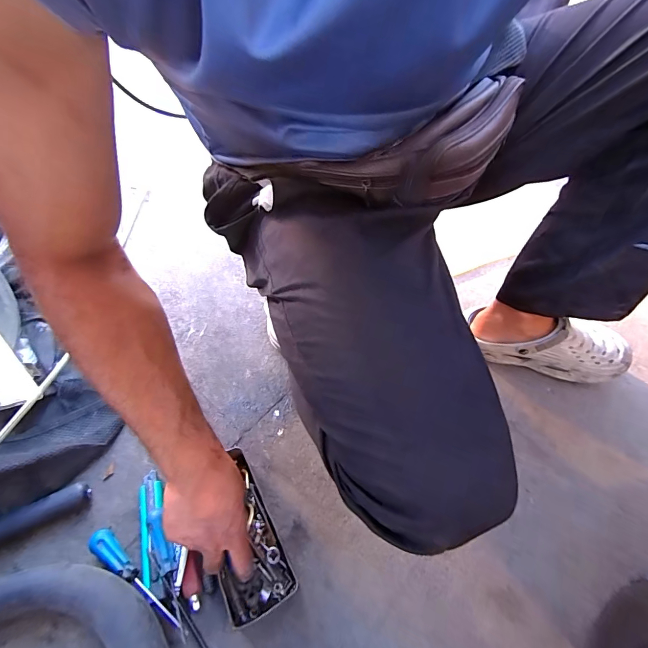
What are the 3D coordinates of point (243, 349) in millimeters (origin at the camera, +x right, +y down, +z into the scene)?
(-148, 47, 674)

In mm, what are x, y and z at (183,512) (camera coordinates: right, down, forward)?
(-148, 199, 387)

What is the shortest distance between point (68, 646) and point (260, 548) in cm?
23.2

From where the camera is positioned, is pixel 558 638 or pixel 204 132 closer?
pixel 204 132

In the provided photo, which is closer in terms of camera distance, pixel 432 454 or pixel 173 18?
pixel 173 18

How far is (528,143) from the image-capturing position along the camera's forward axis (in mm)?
442

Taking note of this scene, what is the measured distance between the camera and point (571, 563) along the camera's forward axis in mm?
498

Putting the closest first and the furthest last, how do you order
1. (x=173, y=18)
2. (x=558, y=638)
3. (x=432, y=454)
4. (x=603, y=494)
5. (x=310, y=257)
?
(x=173, y=18), (x=432, y=454), (x=310, y=257), (x=558, y=638), (x=603, y=494)

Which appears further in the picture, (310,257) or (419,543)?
(310,257)

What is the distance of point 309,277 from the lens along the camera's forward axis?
32.4 cm

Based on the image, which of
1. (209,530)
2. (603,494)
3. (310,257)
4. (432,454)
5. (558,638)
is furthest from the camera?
(603,494)

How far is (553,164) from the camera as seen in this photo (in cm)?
44.9

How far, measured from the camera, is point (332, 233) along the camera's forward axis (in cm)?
33.2

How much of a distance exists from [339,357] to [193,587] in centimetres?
36.8

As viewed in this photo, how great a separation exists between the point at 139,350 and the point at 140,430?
8.1cm

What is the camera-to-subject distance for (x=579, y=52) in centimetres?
39.3

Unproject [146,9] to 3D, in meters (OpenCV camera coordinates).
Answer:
(-0.082, -0.146, 0.170)

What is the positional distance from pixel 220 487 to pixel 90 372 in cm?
17.8

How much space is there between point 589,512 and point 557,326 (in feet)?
0.922

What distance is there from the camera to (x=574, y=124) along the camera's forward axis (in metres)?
0.415

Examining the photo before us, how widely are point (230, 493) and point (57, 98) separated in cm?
37.1

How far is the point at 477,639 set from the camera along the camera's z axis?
1.471 ft

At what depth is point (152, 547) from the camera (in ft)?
1.465
